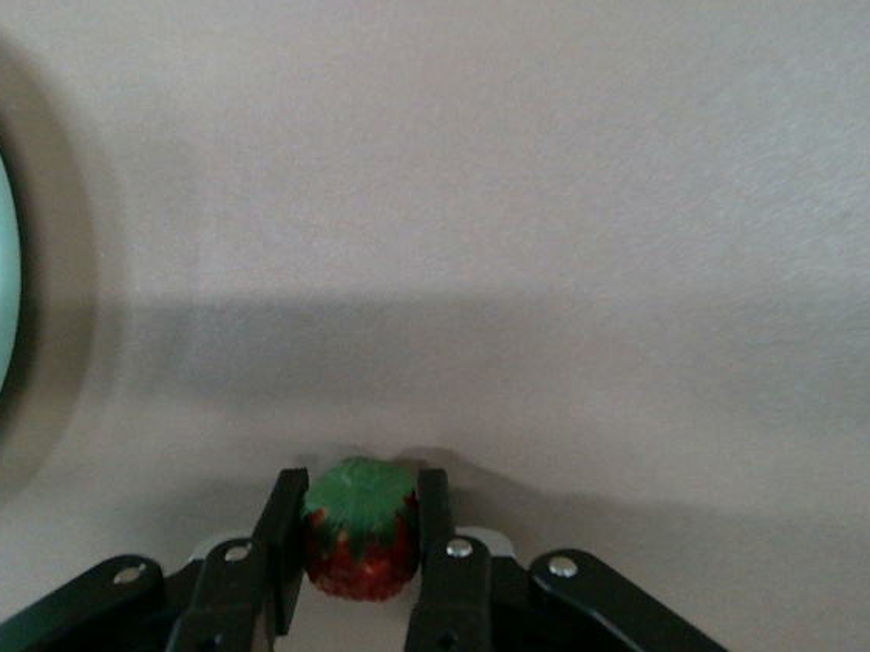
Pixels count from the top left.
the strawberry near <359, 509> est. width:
2.5 cm
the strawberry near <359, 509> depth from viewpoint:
13.2 cm
